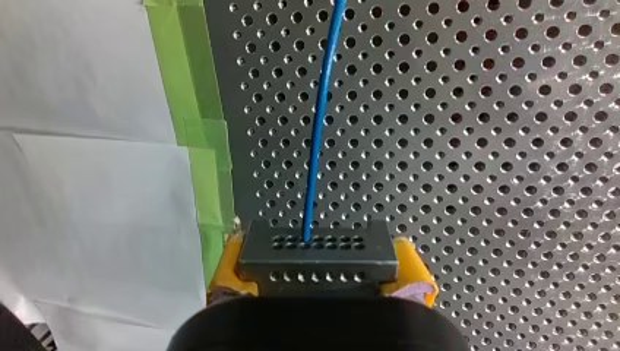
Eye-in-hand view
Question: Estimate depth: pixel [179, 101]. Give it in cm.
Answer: approx. 39 cm

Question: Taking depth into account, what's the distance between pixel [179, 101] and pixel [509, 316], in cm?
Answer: approx. 36 cm

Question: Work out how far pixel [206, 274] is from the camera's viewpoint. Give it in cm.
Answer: approx. 47 cm

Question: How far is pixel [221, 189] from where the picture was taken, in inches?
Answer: approx. 16 in

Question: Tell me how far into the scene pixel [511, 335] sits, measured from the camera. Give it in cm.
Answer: approx. 42 cm

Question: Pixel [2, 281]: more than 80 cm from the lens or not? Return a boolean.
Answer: false

